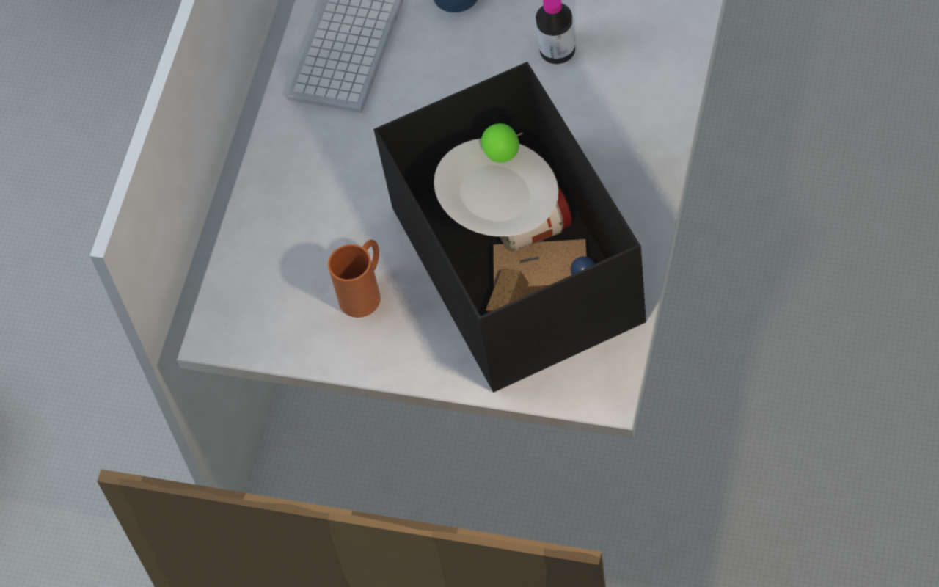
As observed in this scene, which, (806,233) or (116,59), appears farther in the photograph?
(116,59)

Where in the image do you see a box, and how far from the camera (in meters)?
(508,289), 3.407 meters

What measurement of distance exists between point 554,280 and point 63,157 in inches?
58.46

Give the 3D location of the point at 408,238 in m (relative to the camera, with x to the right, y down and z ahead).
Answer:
(-0.096, -0.088, 3.580)

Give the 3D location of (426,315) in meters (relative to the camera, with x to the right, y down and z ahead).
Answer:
(-0.067, 0.035, 3.506)

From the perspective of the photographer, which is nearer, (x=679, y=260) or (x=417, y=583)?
(x=417, y=583)

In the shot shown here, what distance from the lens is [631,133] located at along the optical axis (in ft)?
11.953

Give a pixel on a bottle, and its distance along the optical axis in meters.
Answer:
[555, 31], 3.656 meters

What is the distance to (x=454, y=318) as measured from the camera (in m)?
3.477

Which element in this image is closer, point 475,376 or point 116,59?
point 475,376

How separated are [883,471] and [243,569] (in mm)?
1233

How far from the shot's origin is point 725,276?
426.5cm

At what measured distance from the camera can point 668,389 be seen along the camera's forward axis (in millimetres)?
4155

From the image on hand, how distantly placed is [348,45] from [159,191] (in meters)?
0.493

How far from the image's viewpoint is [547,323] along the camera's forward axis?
10.934 feet

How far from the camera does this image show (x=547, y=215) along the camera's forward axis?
340.0cm

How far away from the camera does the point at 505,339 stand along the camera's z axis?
10.874 ft

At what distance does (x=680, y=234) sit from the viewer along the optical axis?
4324 millimetres

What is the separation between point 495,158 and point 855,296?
1.062m
